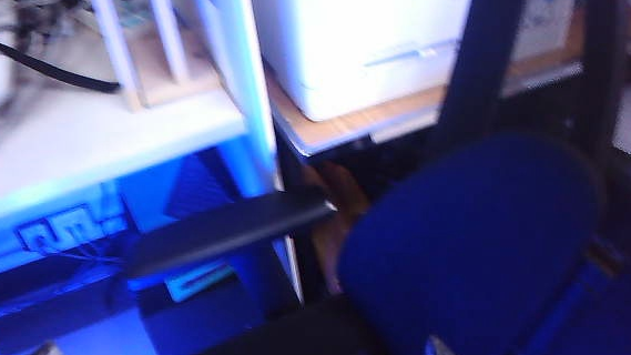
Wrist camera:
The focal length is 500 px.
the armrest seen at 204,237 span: 254 millimeters.
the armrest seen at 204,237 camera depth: 597 millimeters.
